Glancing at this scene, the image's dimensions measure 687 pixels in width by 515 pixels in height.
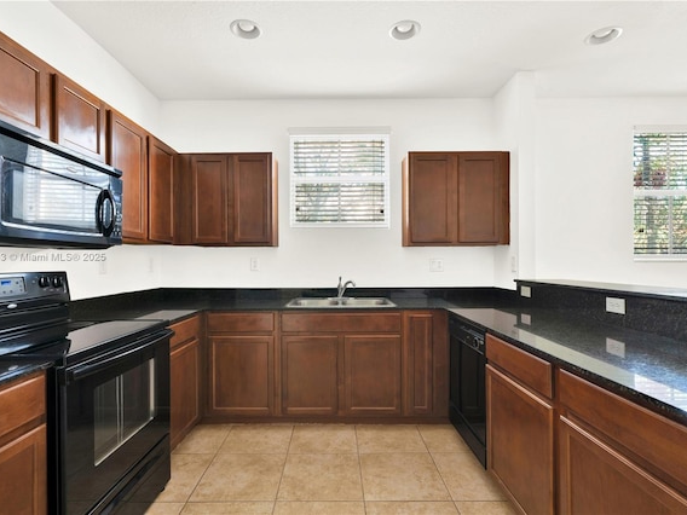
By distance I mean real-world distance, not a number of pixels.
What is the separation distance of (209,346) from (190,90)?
2.10 m

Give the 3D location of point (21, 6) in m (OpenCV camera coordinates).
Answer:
(-1.63, -1.27, 1.82)

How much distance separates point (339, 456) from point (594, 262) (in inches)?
106

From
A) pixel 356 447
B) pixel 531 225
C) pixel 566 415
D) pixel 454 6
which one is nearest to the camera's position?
pixel 566 415

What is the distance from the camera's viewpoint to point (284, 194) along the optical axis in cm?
326

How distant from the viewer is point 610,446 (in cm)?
114

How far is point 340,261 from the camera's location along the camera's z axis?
327 centimetres

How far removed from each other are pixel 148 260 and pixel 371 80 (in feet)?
7.70

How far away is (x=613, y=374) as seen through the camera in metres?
1.16

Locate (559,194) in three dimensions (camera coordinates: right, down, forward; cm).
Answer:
(188, -55, 322)

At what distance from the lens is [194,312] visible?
99.6 inches

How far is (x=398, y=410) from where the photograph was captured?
8.89 ft

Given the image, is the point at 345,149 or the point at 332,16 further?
the point at 345,149

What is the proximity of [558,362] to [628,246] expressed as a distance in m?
2.59

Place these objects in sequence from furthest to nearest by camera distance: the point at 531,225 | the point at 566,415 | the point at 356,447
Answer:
the point at 531,225 → the point at 356,447 → the point at 566,415

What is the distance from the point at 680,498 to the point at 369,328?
1.93 meters

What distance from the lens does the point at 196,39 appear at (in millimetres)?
2318

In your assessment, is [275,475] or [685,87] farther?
[685,87]

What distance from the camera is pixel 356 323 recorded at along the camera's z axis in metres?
2.71

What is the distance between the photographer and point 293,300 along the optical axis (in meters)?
3.12

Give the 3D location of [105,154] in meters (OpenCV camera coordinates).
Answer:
(-1.35, -0.59, 2.05)

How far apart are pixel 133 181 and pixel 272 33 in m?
1.28

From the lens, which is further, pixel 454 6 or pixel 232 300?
pixel 232 300
